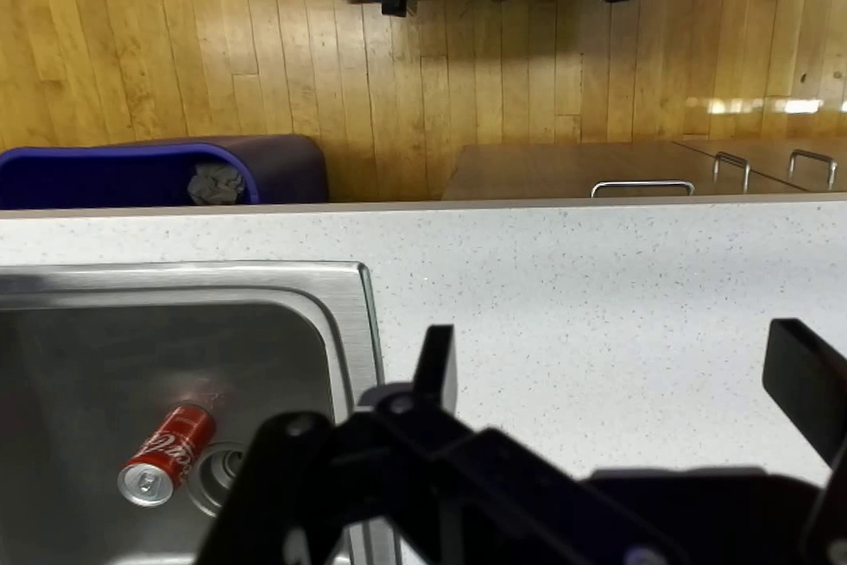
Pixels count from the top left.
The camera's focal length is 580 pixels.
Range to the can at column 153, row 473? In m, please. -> 0.608 meters.
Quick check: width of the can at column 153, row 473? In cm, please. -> 5.7 centimeters.
